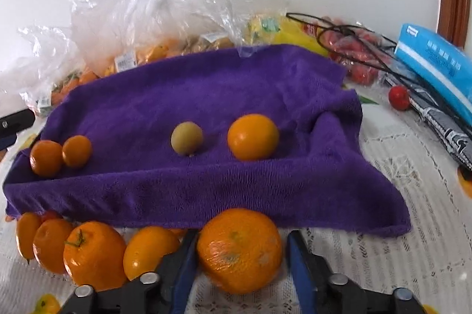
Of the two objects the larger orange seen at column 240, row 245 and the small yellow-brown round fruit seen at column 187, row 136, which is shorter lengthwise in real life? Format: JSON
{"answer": "small yellow-brown round fruit"}

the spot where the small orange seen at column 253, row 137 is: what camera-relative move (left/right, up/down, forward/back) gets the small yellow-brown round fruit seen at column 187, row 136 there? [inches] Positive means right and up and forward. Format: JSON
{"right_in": 1.9, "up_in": -0.2, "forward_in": -0.8}

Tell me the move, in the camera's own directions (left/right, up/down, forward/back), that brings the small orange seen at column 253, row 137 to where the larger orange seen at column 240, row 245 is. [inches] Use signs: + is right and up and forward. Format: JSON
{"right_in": -0.3, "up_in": -2.2, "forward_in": -1.9}

